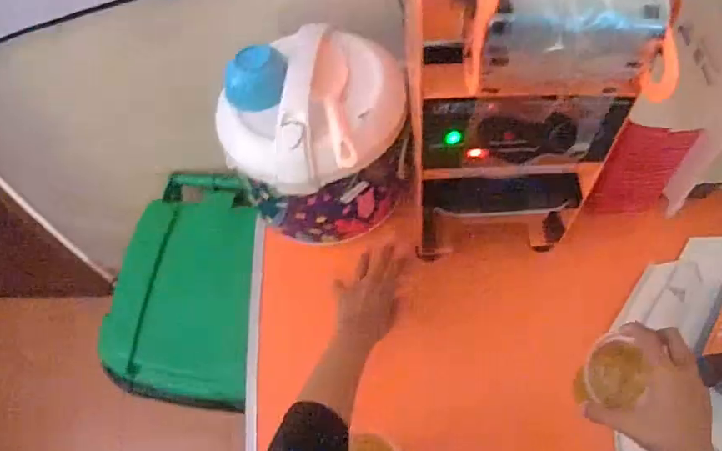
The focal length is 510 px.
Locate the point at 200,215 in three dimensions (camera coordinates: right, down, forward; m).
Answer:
(-0.344, -0.024, 1.055)

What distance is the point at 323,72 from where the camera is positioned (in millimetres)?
615

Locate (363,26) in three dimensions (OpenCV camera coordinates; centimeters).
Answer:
(-0.3, -27.5, 67.4)

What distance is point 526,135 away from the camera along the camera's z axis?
0.463 m

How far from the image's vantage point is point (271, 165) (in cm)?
60.2

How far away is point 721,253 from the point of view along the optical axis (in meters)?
0.683

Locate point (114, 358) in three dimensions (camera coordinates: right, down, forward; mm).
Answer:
(-528, 266, 961)

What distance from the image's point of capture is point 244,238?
40.40 inches

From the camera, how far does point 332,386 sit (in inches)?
20.89

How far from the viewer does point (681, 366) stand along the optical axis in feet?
1.261

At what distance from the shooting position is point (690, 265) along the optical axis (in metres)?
0.677

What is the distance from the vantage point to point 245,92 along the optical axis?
0.601 m
